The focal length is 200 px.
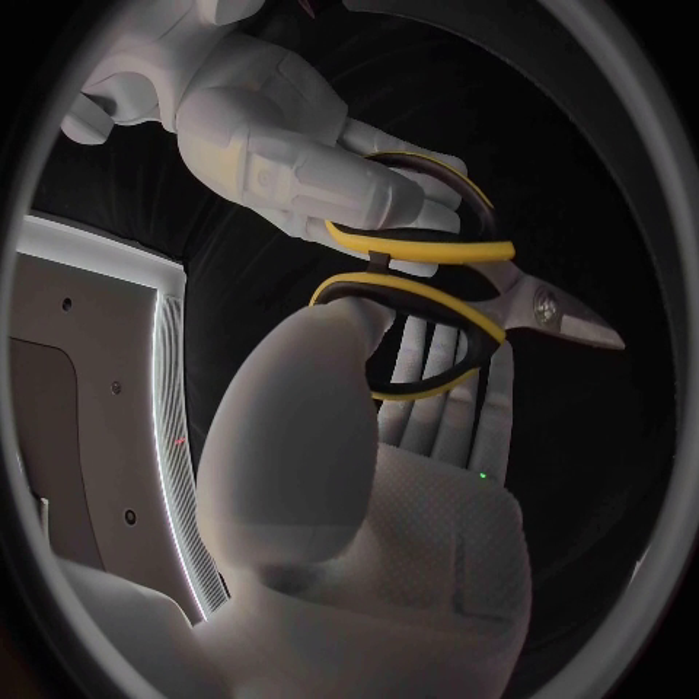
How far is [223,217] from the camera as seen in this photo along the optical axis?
875mm

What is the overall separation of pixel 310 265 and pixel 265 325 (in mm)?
217

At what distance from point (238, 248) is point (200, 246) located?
60.6 cm

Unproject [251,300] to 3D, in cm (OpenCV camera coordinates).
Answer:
(-36.1, -14.1, 64.8)

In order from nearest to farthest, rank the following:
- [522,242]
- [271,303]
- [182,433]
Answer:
[522,242]
[271,303]
[182,433]

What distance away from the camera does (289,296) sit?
0.554 metres

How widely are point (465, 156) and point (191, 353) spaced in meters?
1.392

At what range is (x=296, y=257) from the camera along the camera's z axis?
0.552m

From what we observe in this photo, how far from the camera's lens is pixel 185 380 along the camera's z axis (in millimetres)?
958

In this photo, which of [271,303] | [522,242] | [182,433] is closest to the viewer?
[522,242]

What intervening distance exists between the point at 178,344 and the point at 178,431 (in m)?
0.438

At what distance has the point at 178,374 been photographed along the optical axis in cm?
93.9

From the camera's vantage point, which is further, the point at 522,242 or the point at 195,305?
the point at 195,305

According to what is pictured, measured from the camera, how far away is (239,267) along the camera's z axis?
71.5 cm

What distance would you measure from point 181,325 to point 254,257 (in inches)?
33.04

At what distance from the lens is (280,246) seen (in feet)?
1.953

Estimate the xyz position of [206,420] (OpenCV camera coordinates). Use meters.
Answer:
(-0.715, 0.275, 0.793)

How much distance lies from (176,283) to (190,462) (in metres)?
0.954

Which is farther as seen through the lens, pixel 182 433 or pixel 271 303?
pixel 182 433

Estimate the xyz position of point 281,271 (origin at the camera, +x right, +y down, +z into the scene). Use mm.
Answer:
(-220, -196, 579)

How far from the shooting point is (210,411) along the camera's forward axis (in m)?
0.772

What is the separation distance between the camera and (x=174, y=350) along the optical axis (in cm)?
95.0
